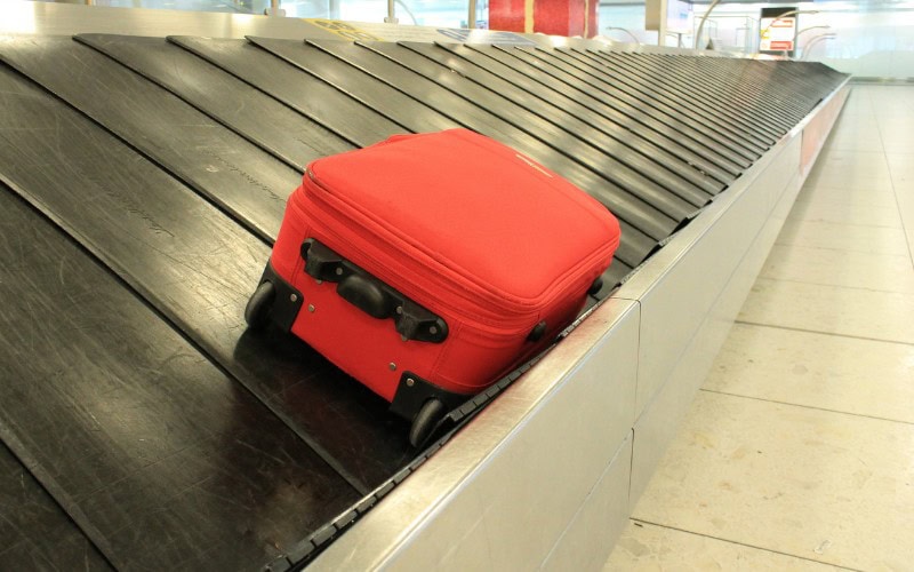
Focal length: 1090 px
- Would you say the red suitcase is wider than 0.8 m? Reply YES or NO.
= NO.
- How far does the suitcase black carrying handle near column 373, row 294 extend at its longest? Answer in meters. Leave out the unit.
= 0.21
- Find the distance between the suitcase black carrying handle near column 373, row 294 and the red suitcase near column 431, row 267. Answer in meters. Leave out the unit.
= 0.08
